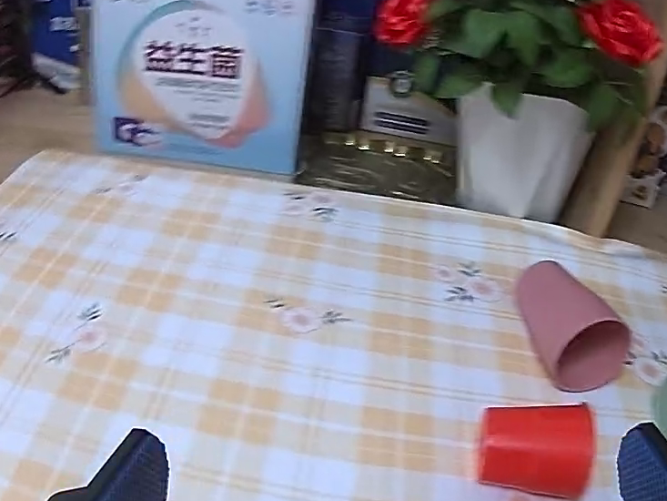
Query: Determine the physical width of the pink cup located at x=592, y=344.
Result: Roughly 67 mm.
